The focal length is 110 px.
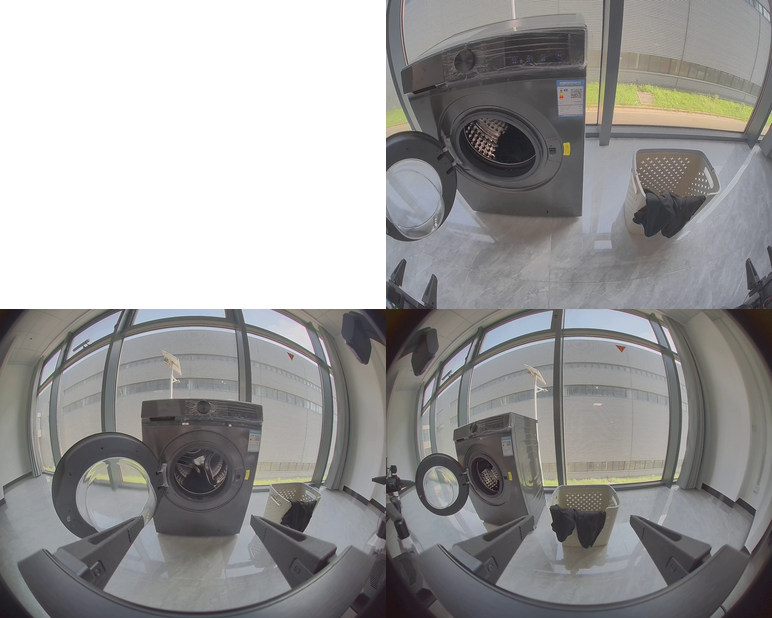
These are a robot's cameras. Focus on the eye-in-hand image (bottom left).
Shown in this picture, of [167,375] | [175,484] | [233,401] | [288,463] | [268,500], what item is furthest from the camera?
[288,463]

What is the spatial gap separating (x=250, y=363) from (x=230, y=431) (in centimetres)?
95.4

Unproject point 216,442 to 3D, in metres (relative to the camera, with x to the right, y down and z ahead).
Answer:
(0.110, -0.100, 0.512)

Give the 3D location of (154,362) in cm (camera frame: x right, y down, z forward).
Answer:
(-42.5, -110.8, 92.3)

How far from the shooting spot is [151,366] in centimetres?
93.7

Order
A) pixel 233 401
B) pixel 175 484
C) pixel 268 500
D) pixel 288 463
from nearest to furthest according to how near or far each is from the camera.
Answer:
pixel 233 401 < pixel 175 484 < pixel 268 500 < pixel 288 463

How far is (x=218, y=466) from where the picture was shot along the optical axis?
1.944ft

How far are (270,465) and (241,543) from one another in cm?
101.0

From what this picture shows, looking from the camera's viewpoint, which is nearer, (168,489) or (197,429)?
(197,429)

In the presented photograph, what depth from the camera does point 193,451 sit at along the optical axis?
55.6 cm

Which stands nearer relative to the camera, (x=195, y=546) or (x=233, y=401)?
(x=233, y=401)

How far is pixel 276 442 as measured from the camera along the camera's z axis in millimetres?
1125

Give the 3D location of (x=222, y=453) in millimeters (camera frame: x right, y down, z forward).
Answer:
(144, -48, 528)

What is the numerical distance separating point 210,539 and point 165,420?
30.83 inches

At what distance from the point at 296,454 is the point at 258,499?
2.747 feet

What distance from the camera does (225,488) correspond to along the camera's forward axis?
0.583 meters

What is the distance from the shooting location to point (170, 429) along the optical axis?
497 millimetres

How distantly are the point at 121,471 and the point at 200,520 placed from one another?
53.0 centimetres

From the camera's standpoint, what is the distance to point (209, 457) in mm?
573

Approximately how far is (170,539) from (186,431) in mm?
698

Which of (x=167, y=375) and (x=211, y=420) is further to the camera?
(x=167, y=375)

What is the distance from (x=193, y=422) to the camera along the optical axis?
1.575 ft

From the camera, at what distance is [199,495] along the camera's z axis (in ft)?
2.047
